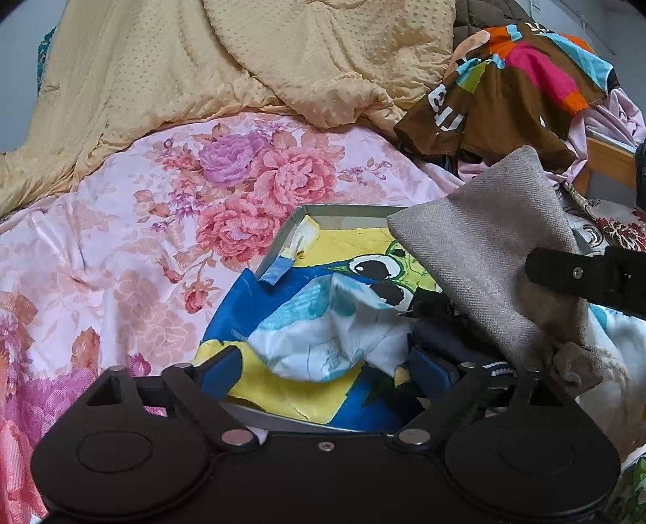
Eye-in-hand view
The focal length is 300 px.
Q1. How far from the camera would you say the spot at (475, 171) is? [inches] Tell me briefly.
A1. The spot at (475, 171) sits 17.2 inches from the camera.

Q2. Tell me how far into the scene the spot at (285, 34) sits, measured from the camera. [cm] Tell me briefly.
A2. The spot at (285, 34) has a depth from the camera of 59.4 centimeters.

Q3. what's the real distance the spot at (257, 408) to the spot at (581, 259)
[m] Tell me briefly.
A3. The distance separating the spot at (257, 408) and the spot at (581, 259) is roughly 0.179 meters.

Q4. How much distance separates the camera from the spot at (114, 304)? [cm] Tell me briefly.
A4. The camera is separated from the spot at (114, 304) by 20.3 centimeters.

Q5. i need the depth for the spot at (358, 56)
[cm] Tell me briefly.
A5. Measured from the camera, the spot at (358, 56) is 61.7 centimeters away.

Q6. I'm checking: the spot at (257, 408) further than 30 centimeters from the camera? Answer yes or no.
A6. no

